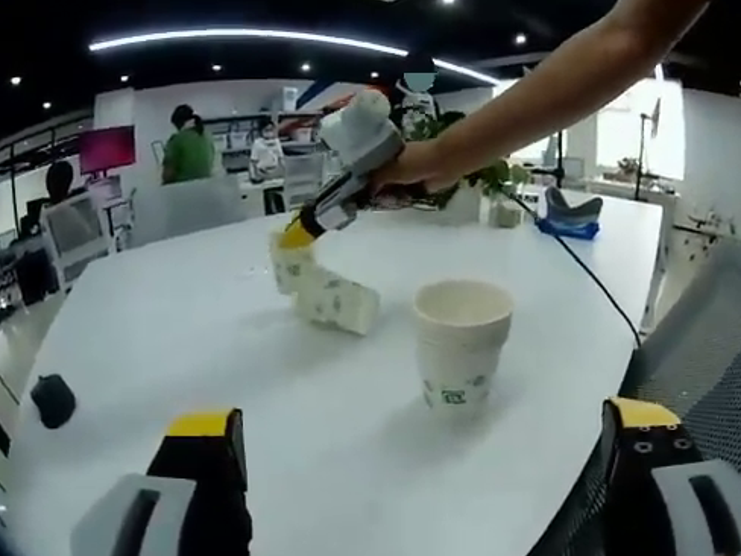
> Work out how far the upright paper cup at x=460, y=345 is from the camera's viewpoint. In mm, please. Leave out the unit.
199
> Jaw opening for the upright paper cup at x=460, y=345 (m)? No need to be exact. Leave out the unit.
0.06
